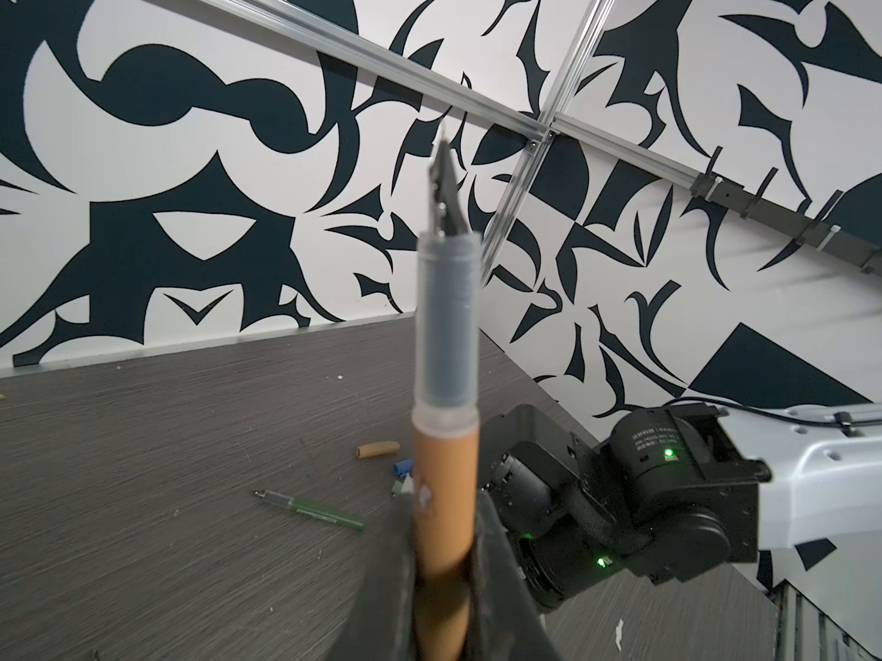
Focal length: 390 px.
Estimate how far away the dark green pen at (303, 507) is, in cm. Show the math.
True size ≈ 12.2 cm
Edge pixels: (253, 491), (363, 526)
Size in pixels = √((363 − 253)² + (526 − 491)²) = 115 px
Distance = focal length × true size ÷ size in pixels = 390 × 12.2 ÷ 115 = 41.4 cm
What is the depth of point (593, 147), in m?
0.78
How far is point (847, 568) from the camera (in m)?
0.57
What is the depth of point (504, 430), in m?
0.26
